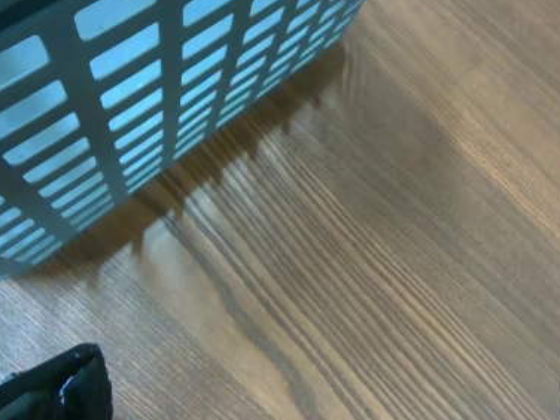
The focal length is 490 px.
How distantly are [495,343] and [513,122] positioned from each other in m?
0.209

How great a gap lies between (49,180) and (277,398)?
0.686 ft

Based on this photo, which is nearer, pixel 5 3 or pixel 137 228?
pixel 5 3

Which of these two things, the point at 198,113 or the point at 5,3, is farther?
the point at 198,113

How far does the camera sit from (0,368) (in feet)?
1.060

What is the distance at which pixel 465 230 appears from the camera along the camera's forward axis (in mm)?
398

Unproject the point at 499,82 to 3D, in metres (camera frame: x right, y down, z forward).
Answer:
(0.216, -0.126, 0.450)

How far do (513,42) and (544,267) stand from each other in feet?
0.772

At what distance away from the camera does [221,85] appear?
27.2 centimetres

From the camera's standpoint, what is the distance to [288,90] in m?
0.411

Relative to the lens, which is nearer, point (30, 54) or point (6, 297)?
point (30, 54)

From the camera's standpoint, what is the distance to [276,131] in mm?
398

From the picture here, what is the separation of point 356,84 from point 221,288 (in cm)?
21.1

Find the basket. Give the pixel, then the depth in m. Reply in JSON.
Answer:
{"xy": [91, 96], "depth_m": 0.180}

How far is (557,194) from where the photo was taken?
0.424m

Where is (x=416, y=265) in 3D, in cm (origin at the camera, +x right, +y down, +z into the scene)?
(11.1, 4.5, 38.2)

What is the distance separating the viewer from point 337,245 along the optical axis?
37.7 centimetres

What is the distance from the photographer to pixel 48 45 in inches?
5.39
